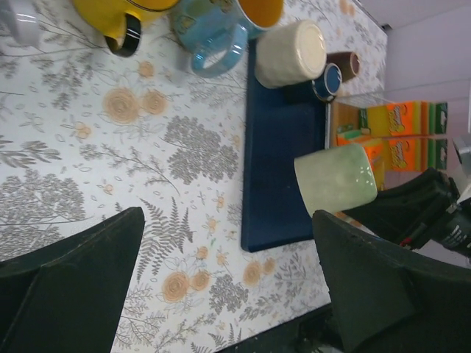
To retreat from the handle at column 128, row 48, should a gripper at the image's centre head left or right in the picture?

right

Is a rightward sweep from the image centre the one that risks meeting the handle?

no

